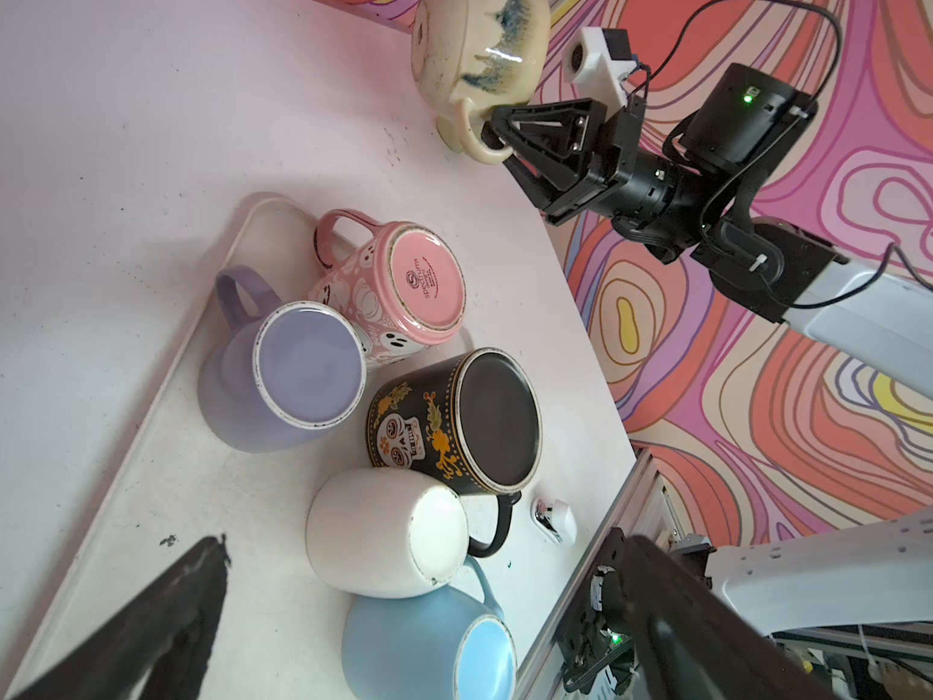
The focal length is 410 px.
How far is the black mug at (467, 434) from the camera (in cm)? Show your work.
True size ≈ 12.1 cm
Opposite edges: (404, 375), (524, 487)
Apparent size = sqrt((524 - 404)^2 + (487 - 375)^2) = 164 px
Depth = focal length * true size / apparent size = 410 * 12.1 / 164 = 30.2 cm
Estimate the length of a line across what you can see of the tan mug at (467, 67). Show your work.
True size ≈ 9.8 cm
Opposite edges: (412, 65), (541, 71)
Apparent size = sqrt((541 - 412)^2 + (71 - 65)^2) = 129 px
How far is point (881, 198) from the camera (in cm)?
47.9
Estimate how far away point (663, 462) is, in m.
0.721
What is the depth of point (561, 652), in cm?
44.4
